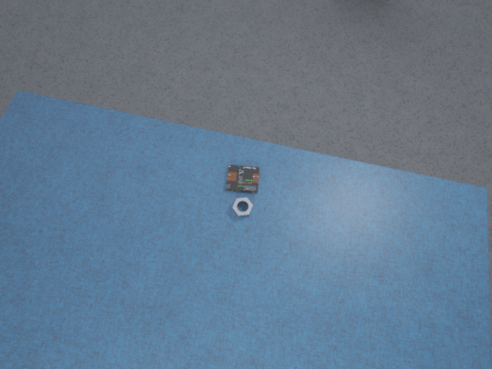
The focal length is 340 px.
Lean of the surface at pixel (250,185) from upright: 90°
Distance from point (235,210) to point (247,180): 77 mm
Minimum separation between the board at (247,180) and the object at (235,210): 19 mm
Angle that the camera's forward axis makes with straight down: 21°
